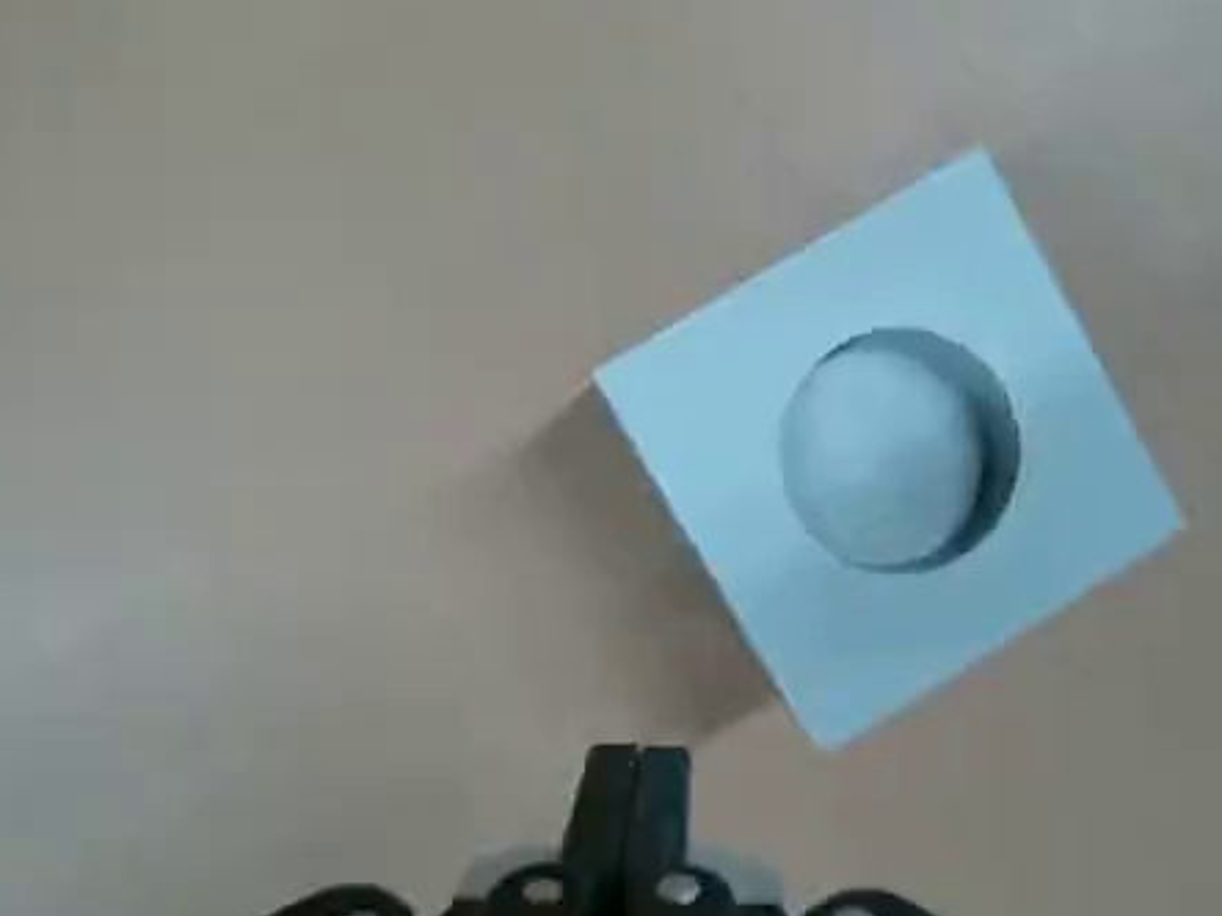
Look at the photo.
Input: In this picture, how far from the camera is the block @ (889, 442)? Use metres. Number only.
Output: 0.226
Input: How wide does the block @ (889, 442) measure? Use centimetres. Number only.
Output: 8.9
